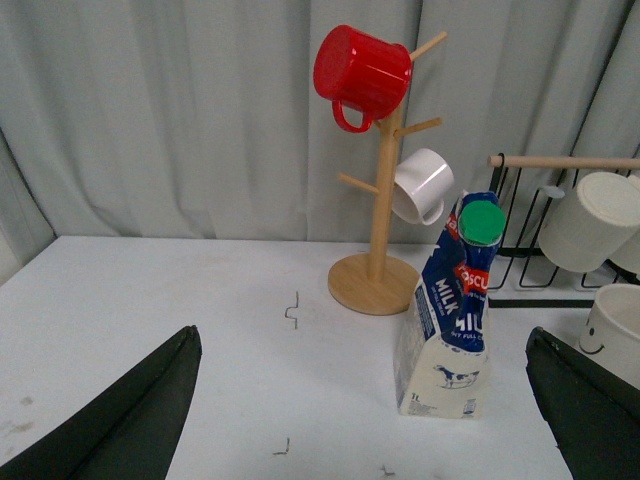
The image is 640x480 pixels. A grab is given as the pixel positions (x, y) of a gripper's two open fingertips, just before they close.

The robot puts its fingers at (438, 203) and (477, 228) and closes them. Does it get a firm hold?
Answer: No

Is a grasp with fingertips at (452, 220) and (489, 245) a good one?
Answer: No

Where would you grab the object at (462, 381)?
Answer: [[424, 248], [509, 223]]

